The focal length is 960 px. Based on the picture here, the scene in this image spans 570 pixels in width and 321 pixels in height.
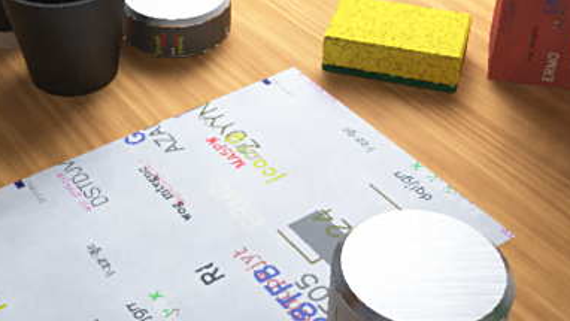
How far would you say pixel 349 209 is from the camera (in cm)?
58.9

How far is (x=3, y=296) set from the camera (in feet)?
1.72

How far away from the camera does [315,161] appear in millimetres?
622

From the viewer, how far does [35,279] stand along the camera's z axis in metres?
0.53

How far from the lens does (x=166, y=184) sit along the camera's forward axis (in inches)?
23.63

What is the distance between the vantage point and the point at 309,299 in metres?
0.53

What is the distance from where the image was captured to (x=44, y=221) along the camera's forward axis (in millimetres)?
570

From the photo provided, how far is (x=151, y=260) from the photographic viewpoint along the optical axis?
0.55 meters

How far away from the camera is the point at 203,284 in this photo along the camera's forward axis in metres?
0.54
